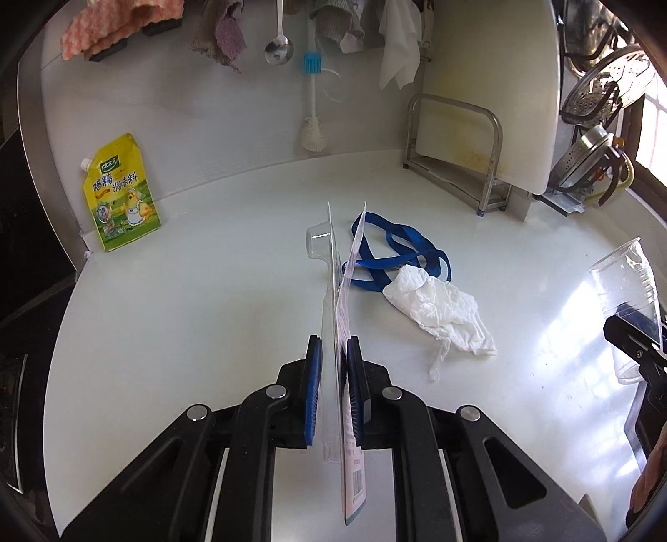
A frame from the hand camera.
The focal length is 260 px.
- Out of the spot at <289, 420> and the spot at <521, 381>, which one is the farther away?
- the spot at <521, 381>
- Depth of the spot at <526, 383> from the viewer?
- 6.3 inches
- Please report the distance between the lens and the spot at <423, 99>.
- 14.5 inches
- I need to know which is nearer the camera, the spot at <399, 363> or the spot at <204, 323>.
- the spot at <399, 363>
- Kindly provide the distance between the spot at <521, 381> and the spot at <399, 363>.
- 4.5 inches
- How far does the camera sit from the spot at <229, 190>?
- 15.4 inches
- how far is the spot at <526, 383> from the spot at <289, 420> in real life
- 8.2 inches
